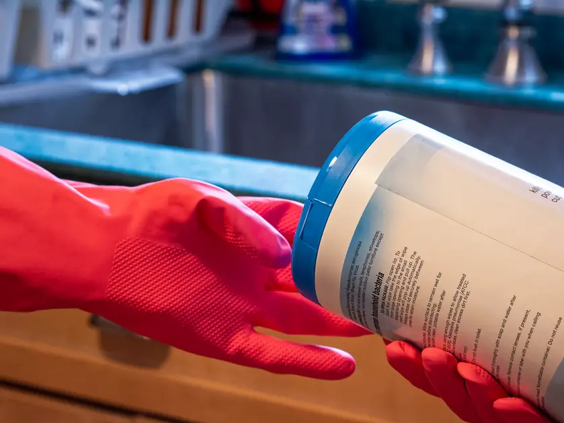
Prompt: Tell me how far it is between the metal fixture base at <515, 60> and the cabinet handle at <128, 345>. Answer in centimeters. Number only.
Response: 53.3

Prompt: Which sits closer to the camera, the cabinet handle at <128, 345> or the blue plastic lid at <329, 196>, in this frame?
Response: blue plastic lid

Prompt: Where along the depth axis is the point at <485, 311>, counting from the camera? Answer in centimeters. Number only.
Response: 59.7

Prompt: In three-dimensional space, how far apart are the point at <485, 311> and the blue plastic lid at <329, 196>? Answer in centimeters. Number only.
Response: 10.5

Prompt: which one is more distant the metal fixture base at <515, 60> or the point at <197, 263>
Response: metal fixture base at <515, 60>

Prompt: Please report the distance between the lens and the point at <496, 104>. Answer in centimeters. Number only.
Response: 110.3

